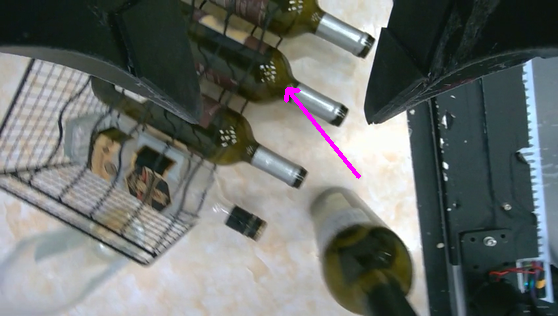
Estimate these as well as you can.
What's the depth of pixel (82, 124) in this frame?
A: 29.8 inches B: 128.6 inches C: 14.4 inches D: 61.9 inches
C
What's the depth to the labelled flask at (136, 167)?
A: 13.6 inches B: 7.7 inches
A
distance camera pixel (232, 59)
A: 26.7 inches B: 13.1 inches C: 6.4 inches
B
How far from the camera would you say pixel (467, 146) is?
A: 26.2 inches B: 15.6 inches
B
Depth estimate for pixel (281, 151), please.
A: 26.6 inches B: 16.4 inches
B
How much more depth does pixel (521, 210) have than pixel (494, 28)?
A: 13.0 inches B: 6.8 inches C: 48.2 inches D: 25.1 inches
A
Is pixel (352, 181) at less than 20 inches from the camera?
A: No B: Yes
B
